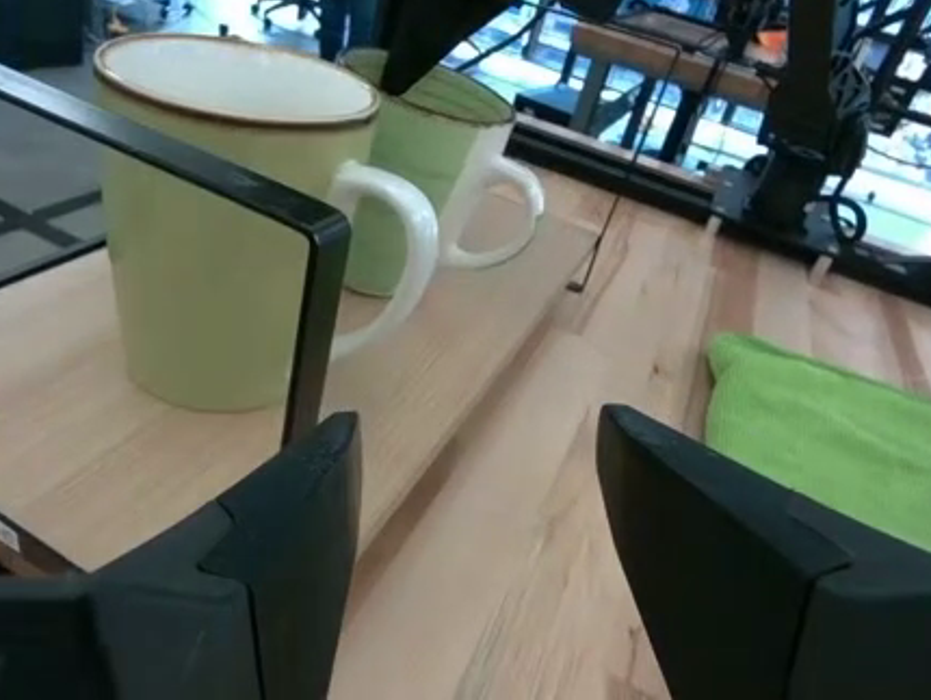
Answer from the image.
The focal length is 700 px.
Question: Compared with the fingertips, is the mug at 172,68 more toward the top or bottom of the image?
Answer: Top.

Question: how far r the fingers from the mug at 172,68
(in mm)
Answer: 192mm.

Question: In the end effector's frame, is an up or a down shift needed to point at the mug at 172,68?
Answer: Up.

